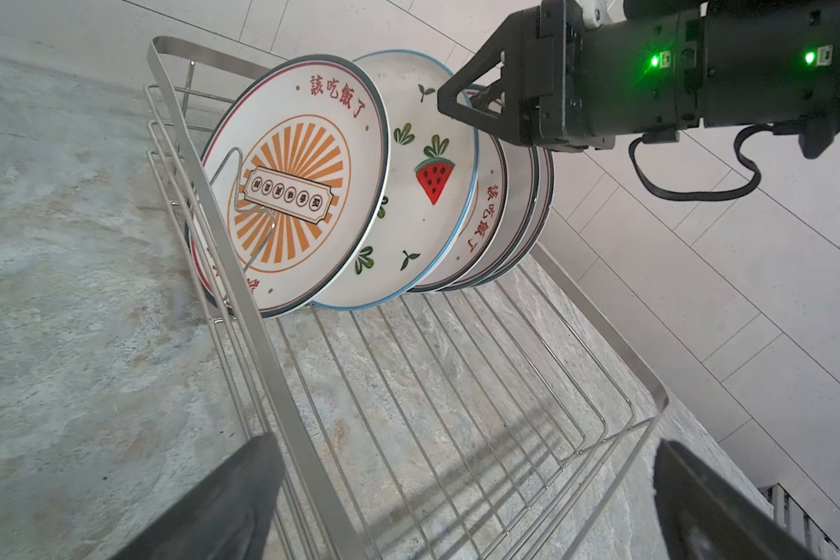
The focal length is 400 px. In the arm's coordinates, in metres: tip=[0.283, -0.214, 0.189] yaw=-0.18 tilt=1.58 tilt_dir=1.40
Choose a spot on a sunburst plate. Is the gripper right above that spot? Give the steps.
Sunburst plate: at (294, 188)
Where the gripper would land: below the picture
Gap right in the picture: about -0.092 m
Gap up in the picture: about 0.210 m
Picture right, in the arm's axes = (cos(yaw), sin(yaw)) = (cos(-0.18), sin(-0.18)) = (0.984, -0.179)
Picture up, in the arm's axes = (-sin(yaw), cos(yaw)) = (0.179, 0.984)
Move = gap right * picture right + gap up * picture up = -0.092 * (0.984, -0.179) + 0.210 * (0.179, 0.984) = (-0.053, 0.223) m
New position = tip + move = (0.283, -0.214) + (-0.053, 0.223) = (0.230, 0.009) m
Distance to move = sqrt((-0.053)^2 + 0.223^2) = 0.229 m
Lined up (within 0.02 m)? 0.229 >= 0.02, so no
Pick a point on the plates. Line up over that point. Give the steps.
Plates: at (496, 214)
Where the gripper would land: below the picture
Gap right in the picture: about 0.059 m
Gap up in the picture: about 0.266 m
Picture right, in the arm's axes = (cos(yaw), sin(yaw)) = (cos(-0.18), sin(-0.18)) = (0.984, -0.179)
Picture up, in the arm's axes = (-sin(yaw), cos(yaw)) = (0.179, 0.984)
Move = gap right * picture right + gap up * picture up = 0.059 * (0.984, -0.179) + 0.266 * (0.179, 0.984) = (0.106, 0.251) m
New position = tip + move = (0.283, -0.214) + (0.106, 0.251) = (0.389, 0.037) m
Distance to move = sqrt(0.106^2 + 0.251^2) = 0.272 m
Already lined up (within 0.02 m)? 0.272 >= 0.02, so no
